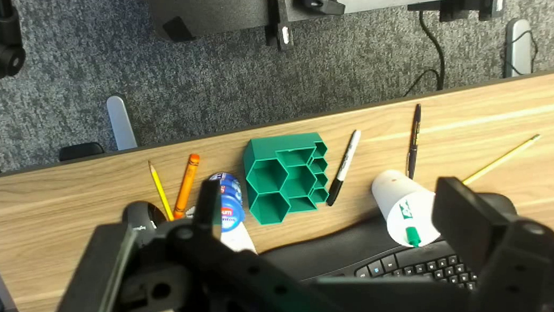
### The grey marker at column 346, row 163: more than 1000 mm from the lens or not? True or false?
False.

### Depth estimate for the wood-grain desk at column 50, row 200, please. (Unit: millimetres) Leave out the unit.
610

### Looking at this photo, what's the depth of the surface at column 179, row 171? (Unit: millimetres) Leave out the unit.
615

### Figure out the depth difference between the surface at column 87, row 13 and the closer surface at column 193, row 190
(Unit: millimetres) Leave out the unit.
556

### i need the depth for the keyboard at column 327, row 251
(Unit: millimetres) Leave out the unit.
669

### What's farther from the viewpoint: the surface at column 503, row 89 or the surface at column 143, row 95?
surface at column 143, row 95

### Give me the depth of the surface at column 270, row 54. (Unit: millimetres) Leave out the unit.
1317

